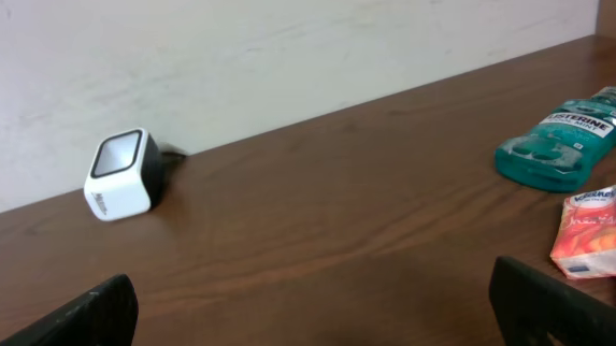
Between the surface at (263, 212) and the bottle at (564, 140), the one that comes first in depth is the bottle at (564, 140).
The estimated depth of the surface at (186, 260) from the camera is 15.0 inches.
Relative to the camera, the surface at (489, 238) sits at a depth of 11.9 inches.
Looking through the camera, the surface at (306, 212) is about 15.7 inches away.
